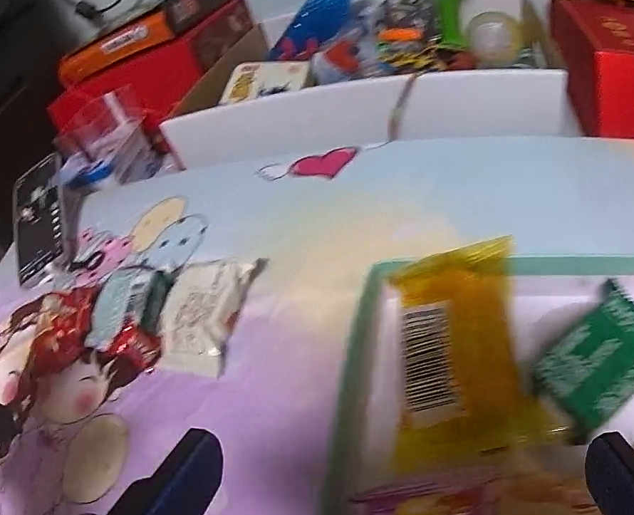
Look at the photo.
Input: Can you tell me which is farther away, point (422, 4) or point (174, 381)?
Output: I'd go with point (422, 4).
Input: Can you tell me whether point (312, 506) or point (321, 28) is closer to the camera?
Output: Point (312, 506) is closer to the camera.
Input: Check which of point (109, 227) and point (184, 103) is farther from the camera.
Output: I'd go with point (184, 103).
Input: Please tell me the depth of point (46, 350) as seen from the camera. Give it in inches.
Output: Maybe 11.4 in.
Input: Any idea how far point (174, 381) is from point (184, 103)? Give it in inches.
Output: ~14.2 in
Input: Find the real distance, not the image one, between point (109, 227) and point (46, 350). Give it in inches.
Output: I get 6.4 in.
